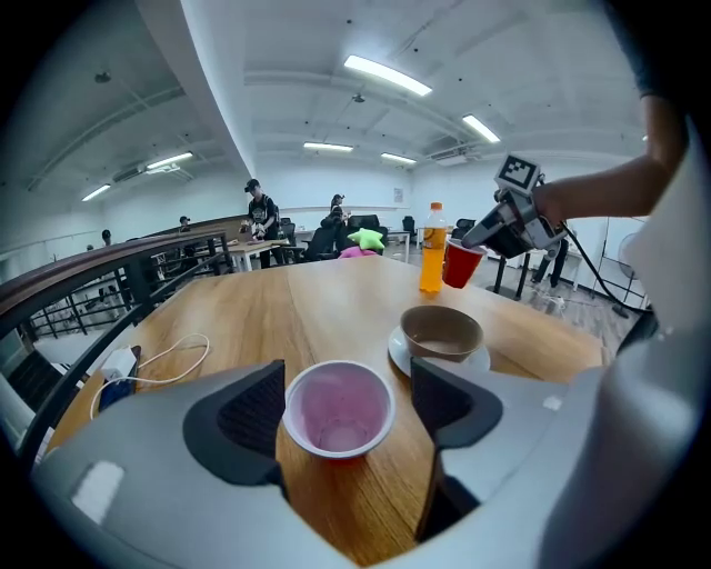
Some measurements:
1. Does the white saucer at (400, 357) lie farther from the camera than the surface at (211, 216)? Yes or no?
no
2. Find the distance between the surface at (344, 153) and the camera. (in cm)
around 485.3 centimeters
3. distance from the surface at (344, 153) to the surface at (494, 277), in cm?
around 570.1 centimeters
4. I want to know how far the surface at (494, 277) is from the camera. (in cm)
around 290.5 centimeters
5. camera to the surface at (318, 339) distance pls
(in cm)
around 28.0 centimeters
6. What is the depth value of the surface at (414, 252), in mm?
around 5300 millimeters
